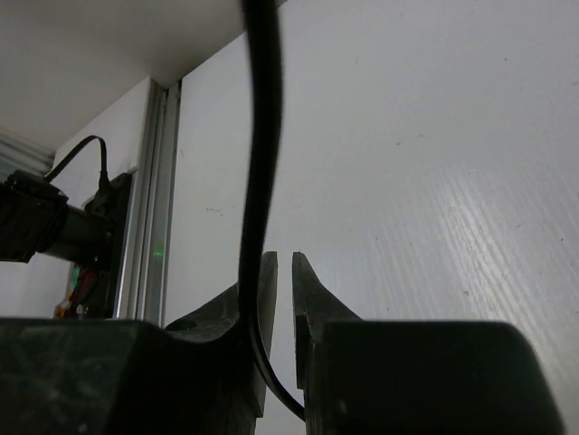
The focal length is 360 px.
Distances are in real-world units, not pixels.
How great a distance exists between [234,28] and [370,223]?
1.373ft

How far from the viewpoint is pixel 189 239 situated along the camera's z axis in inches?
14.37

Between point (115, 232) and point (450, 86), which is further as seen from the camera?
point (115, 232)

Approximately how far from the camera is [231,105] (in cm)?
42.2

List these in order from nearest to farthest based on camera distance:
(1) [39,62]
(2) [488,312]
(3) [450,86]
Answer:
(2) [488,312] → (3) [450,86] → (1) [39,62]

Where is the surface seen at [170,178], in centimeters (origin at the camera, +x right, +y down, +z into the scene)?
(-15.6, -4.4, 43.5)

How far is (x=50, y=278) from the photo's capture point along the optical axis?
0.501 m

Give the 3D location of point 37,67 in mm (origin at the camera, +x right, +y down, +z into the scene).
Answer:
(-407, -230, 550)

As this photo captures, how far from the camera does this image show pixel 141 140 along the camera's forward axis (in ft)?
1.641

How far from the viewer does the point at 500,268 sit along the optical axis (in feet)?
0.654

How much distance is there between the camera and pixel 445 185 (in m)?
0.237

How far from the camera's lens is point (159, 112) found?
21.26 inches

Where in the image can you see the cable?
(258, 136)

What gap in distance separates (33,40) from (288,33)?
0.392 m

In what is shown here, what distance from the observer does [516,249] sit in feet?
0.653

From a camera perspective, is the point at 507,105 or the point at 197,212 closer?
the point at 507,105

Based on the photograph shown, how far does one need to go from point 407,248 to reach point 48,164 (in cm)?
72.7

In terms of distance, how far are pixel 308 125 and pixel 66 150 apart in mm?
556
